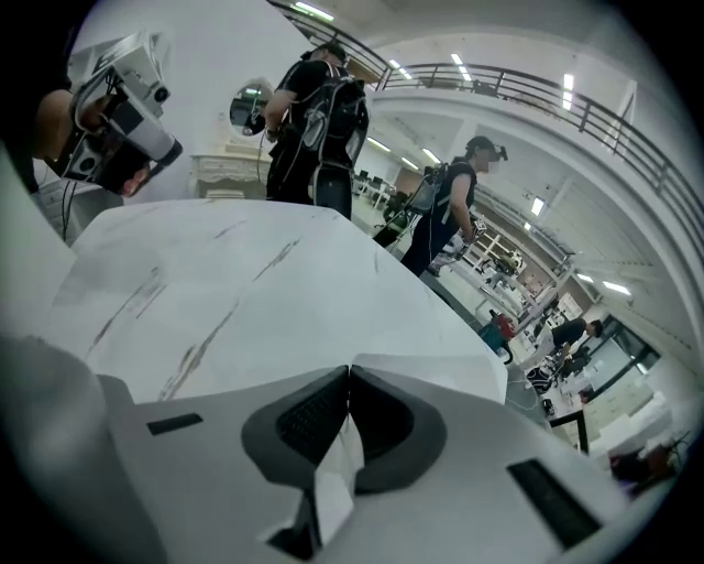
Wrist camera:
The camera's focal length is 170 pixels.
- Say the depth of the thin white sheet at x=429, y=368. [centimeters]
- 19.9 cm
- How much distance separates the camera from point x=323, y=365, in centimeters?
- 15.5 cm
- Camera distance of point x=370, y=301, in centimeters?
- 25.9 cm
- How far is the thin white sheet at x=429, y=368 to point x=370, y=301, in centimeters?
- 13.0 cm
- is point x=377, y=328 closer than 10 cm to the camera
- no
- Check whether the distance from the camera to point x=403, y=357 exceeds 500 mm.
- no
